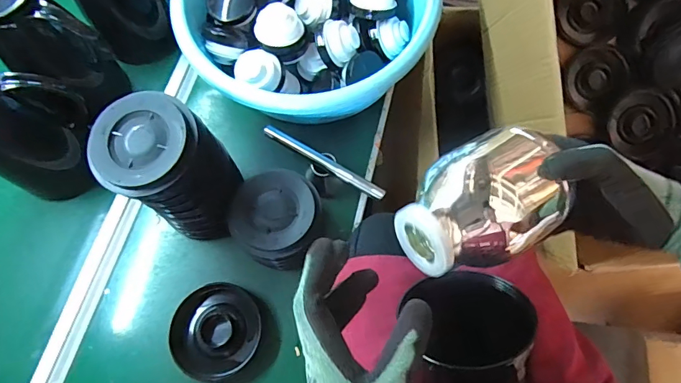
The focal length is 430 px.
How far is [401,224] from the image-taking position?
35.3 centimetres

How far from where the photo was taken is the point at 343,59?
663 mm

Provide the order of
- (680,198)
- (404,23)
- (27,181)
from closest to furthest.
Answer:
1. (680,198)
2. (27,181)
3. (404,23)

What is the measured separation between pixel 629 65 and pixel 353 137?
0.53 meters

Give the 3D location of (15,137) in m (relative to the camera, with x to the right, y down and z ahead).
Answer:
(-0.419, -0.069, 0.550)

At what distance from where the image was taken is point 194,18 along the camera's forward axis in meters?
0.62

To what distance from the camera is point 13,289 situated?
27.55 inches

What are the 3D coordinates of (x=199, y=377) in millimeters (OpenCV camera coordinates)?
(-182, 241, 551)

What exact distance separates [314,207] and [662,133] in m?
0.67

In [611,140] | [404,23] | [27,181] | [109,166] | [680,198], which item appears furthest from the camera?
[611,140]

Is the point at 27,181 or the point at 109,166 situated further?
the point at 27,181

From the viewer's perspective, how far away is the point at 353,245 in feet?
1.82

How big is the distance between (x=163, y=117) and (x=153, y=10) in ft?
1.05

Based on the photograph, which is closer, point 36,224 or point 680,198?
point 680,198

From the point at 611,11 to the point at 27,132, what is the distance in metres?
0.98

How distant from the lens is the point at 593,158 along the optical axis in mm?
319

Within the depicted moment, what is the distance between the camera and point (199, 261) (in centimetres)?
63.7

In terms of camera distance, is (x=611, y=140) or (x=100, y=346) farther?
(x=611, y=140)

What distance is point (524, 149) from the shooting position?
0.35 metres

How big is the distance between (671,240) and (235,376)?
50.0cm

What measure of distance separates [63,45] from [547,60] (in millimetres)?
652

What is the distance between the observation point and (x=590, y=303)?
0.71m

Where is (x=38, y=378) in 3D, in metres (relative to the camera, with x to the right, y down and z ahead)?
(-0.405, 0.251, 0.572)
